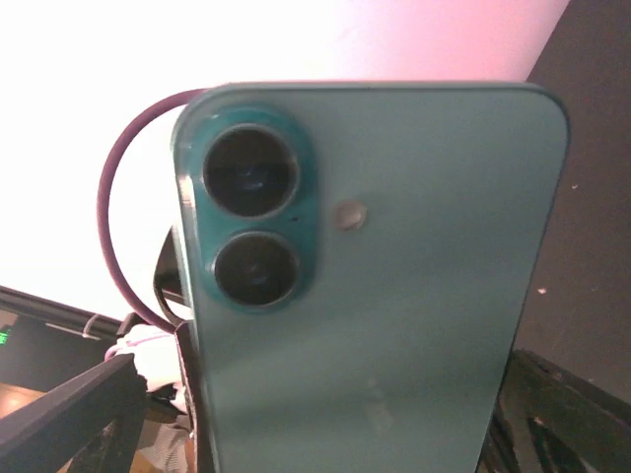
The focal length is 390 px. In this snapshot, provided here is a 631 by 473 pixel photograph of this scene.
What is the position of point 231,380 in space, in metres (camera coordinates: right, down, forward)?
(-0.017, 0.031, 0.083)

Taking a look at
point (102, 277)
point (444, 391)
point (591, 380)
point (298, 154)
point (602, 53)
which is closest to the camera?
point (298, 154)

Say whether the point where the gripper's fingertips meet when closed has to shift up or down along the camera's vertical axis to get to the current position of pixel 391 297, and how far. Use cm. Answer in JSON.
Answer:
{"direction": "up", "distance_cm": 2.1}

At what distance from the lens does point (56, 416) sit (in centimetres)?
6.4

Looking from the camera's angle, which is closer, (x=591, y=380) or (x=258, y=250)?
(x=258, y=250)

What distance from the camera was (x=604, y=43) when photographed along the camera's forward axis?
0.421m

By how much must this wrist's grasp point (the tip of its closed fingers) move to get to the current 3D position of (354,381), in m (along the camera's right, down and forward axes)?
(0.007, -0.001, -0.010)

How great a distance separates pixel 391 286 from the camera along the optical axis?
7.8 centimetres

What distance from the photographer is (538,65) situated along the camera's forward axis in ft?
1.731

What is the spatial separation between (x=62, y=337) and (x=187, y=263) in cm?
89.0

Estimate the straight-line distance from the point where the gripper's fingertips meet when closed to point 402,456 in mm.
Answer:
30

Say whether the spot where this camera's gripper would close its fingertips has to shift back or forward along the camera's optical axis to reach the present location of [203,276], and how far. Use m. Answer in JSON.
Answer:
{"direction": "back", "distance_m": 0.024}

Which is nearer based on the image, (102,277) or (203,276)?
(203,276)

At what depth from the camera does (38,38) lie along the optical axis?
54.8 centimetres

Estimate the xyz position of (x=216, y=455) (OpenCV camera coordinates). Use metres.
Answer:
(-0.023, 0.052, 0.092)

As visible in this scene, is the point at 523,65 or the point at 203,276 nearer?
the point at 203,276

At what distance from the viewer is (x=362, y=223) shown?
74mm

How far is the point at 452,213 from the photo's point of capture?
75 mm

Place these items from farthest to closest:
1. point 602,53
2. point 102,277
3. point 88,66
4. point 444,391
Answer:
point 102,277, point 88,66, point 602,53, point 444,391

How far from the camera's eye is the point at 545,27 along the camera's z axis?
22.97 inches

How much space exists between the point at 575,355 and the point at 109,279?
712mm

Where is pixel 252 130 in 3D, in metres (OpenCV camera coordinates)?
(-0.009, -0.017, 0.062)

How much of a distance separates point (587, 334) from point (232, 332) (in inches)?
14.15

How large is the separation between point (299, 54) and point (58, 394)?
1.973ft

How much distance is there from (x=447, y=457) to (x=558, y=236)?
372 millimetres

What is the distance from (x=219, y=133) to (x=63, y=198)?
70.9 cm

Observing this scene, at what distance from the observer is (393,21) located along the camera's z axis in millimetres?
574
